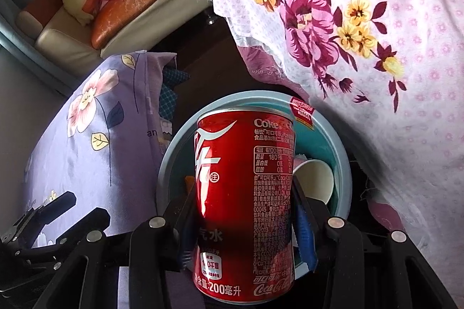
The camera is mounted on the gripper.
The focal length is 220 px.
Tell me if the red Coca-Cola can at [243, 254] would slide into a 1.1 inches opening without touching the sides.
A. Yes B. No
B. No
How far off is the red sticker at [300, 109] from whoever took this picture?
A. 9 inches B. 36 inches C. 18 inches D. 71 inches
A. 9 inches
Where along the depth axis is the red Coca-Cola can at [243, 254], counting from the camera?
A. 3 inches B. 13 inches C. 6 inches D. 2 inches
A. 3 inches
